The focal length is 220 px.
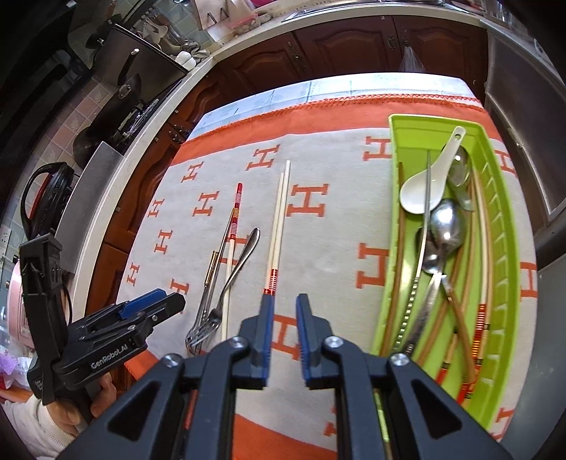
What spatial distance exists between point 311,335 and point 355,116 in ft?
1.004

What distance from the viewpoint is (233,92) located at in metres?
0.769

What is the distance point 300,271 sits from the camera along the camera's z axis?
0.217 m

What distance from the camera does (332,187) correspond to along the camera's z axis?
23.8 centimetres

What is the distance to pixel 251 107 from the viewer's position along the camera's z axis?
1.351ft

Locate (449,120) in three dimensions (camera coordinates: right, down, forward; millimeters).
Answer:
(179, -134, 154)

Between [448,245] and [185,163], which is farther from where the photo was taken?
[185,163]

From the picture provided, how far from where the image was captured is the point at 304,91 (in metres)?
0.356

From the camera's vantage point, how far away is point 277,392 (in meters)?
0.175

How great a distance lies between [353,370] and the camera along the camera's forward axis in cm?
6.3

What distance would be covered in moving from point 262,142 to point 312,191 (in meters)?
0.148

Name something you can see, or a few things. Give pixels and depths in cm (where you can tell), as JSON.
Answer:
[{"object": "white ceramic spoon", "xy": [419, 189], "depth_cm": 17.7}, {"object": "green tray", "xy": [504, 226]}]

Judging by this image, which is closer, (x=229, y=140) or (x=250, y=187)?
(x=250, y=187)

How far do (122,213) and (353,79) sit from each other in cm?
61.9

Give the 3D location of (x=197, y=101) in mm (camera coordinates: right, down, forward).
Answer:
(-314, -521, 619)

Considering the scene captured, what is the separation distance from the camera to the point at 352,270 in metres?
0.194

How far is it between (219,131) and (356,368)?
48.1cm

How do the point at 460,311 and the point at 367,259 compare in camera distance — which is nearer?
the point at 460,311
